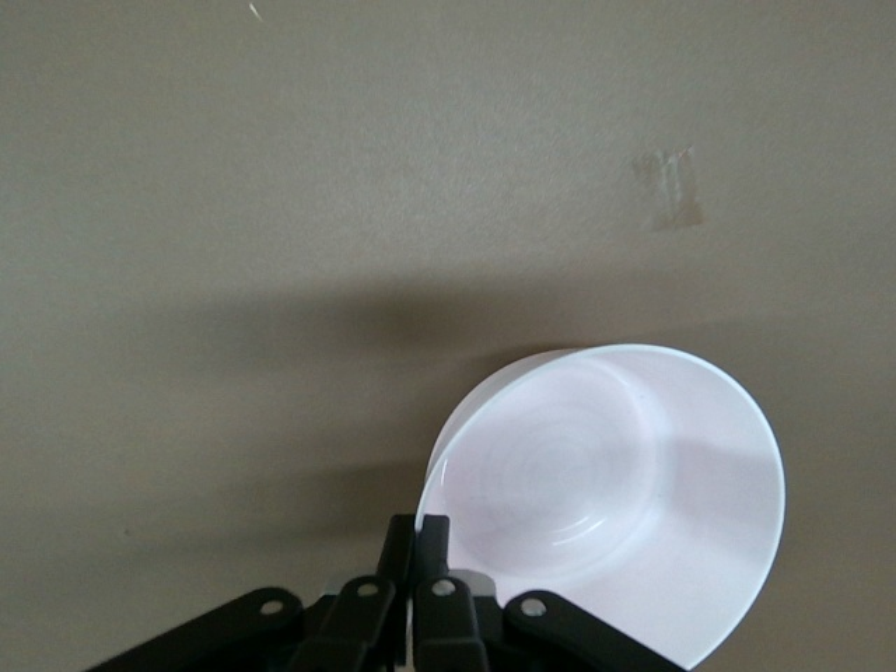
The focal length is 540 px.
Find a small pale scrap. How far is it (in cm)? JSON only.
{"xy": [664, 174], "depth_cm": 19.9}
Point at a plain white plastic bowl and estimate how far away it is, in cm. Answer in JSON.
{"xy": [608, 476], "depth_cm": 21.3}
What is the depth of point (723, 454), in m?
0.182
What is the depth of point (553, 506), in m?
0.215
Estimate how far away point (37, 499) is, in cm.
21.4
